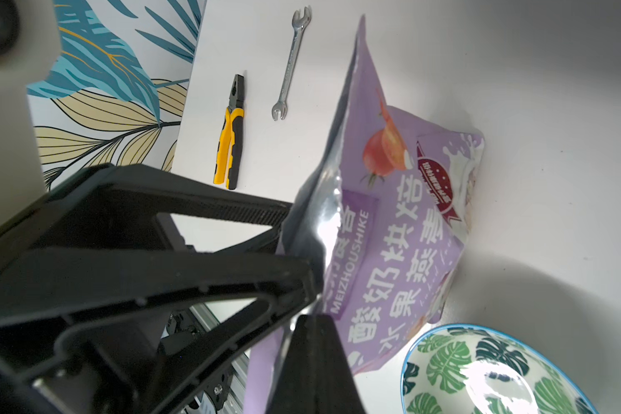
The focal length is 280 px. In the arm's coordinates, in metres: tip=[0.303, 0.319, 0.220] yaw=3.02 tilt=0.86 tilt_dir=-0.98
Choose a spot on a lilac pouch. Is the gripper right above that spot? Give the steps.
Lilac pouch: at (385, 225)
Where the gripper would land: (356, 306)
Error right in the image ≈ 0.011 m
Error up in the image ≈ 0.032 m
Image right, in the arm's axes = (cos(yaw), sin(yaw)) = (cos(3.02), sin(3.02)) = (-0.993, 0.121)
Image up, in the arm's axes = (-sin(yaw), cos(yaw)) = (-0.121, -0.993)
Move = error right * image right + error up * image up = 0.011 * (-0.993, 0.121) + 0.032 * (-0.121, -0.993) = (-0.015, -0.030) m
Goal = tip + move = (0.303, 0.319) + (-0.015, -0.030) = (0.288, 0.289) m
Length of the move = sqrt((-0.015)^2 + (-0.030)^2) = 0.034 m
Lined up (within 0.02 m)? 0.034 >= 0.02, so no
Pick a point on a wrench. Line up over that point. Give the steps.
Wrench: at (299, 22)
Where the gripper would land: (356, 306)
Error right in the image ≈ -0.177 m
Error up in the image ≈ 0.283 m
Image right, in the arm's axes = (cos(yaw), sin(yaw)) = (cos(3.02), sin(3.02)) = (-0.993, 0.121)
Image up, in the arm's axes = (-sin(yaw), cos(yaw)) = (-0.121, -0.993)
Move = error right * image right + error up * image up = -0.177 * (-0.993, 0.121) + 0.283 * (-0.121, -0.993) = (0.142, -0.302) m
Goal = tip + move = (0.303, 0.319) + (0.142, -0.302) = (0.445, 0.017) m
Length of the move = sqrt(0.142^2 + (-0.302)^2) = 0.334 m
Lined up before moving (within 0.02 m)? 0.334 >= 0.02, so no
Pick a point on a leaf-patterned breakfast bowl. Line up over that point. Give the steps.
Leaf-patterned breakfast bowl: at (474, 376)
Where the gripper would land: (356, 306)
Error right in the image ≈ 0.011 m
Error up in the image ≈ -0.093 m
Image right, in the arm's axes = (cos(yaw), sin(yaw)) = (cos(3.02), sin(3.02)) = (-0.993, 0.121)
Image up, in the arm's axes = (-sin(yaw), cos(yaw)) = (-0.121, -0.993)
Move = error right * image right + error up * image up = 0.011 * (-0.993, 0.121) + (-0.093) * (-0.121, -0.993) = (0.000, 0.094) m
Goal = tip + move = (0.303, 0.319) + (0.000, 0.094) = (0.303, 0.413) m
Length of the move = sqrt(0.000^2 + 0.094^2) = 0.094 m
Lined up before moving (within 0.02 m)? 0.094 >= 0.02, so no
